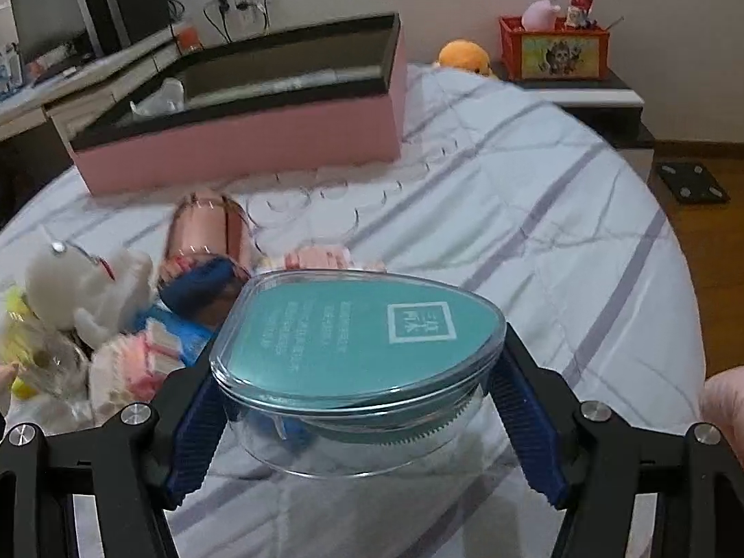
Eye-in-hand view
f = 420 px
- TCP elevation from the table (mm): 29
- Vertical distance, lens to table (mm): 135
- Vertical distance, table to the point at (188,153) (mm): 23
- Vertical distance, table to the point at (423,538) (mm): 0
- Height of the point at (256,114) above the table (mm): 43
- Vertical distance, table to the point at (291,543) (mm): 0
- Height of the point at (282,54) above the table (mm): 29
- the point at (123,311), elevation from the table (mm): 22
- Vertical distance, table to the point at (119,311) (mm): 23
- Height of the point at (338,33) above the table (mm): 42
